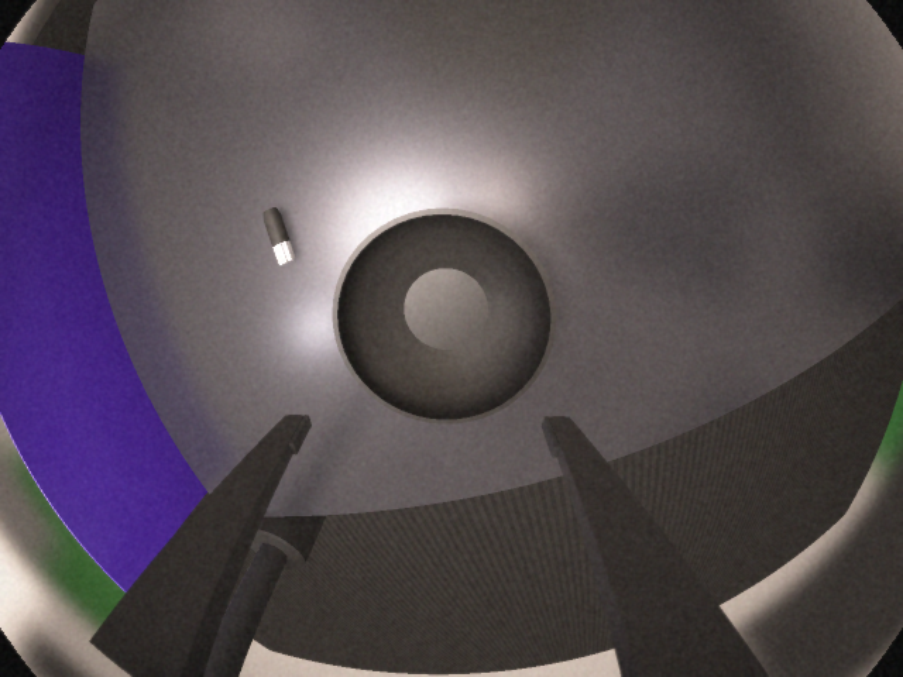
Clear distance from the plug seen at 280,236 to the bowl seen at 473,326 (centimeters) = 5.7
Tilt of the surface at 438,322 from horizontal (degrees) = 0
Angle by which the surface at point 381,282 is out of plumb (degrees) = 54
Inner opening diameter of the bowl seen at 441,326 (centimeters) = 13.0
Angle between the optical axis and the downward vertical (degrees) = 20
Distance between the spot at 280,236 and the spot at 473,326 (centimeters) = 15.5
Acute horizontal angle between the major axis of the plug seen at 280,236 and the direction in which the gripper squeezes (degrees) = 72
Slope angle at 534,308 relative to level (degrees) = 52
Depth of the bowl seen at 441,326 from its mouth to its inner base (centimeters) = 3.8
